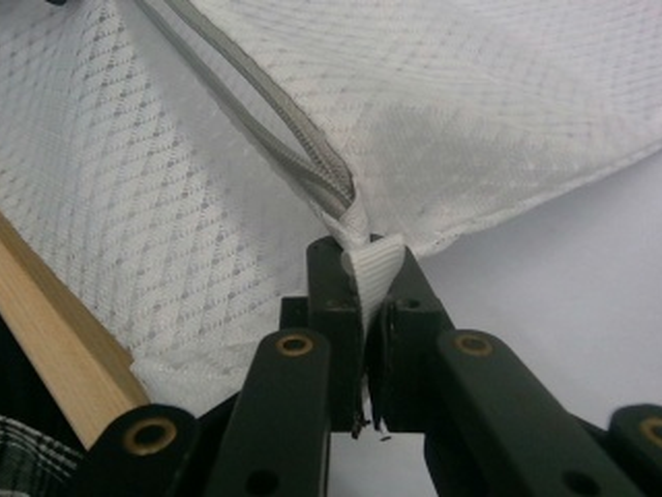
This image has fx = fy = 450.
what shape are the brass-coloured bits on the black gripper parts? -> round, like rings
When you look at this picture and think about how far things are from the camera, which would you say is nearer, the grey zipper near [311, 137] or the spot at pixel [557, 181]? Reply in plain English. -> The grey zipper near [311, 137], by the look of it.
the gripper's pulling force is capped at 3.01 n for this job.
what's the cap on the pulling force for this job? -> the pulling force is capped at 3.01 n.
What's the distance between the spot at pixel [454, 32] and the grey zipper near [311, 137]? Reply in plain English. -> 13.6 cm
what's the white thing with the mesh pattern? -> a piece of mesh fabric, maybe a bag
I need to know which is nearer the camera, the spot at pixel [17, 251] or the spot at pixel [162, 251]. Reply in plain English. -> That's the spot at pixel [162, 251].
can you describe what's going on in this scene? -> a black gripper is pinching a small white fabric tab at the end of a grey zipper. the zipper is on white mesh fabric, and it looks partly open. there's a pale surface to the right and a piece of light wood on the left.
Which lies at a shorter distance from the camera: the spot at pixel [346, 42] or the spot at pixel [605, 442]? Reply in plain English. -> Pretty sure it's the spot at pixel [605, 442].
